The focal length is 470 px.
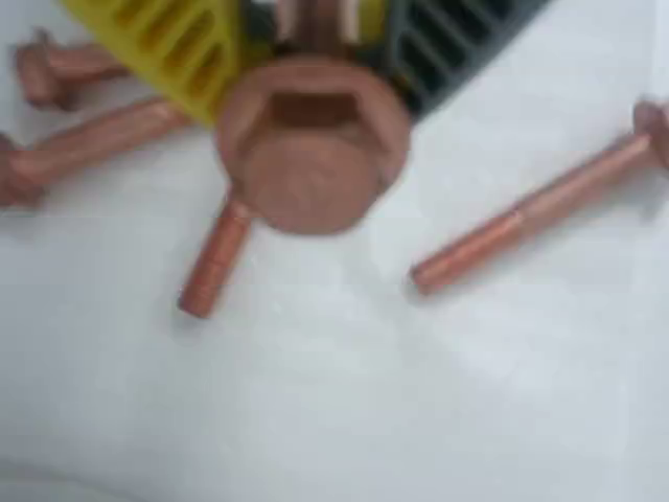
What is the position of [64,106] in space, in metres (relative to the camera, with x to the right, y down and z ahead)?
(-0.124, -0.066, 0.228)

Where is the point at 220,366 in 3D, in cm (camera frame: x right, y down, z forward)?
(-5.4, 6.4, 24.9)

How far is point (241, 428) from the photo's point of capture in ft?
0.827

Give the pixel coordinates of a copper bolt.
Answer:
[312, 158]

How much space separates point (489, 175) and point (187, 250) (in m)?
0.156

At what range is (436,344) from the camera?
0.246 m

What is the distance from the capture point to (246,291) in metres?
0.245

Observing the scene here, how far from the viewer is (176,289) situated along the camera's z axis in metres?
0.246

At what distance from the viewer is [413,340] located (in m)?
0.246

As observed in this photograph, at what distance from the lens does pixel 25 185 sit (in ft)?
0.719

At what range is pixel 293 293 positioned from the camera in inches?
9.63

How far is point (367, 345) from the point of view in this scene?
24.6 cm

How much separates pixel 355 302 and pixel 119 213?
0.128 m

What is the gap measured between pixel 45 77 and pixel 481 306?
9.18 inches
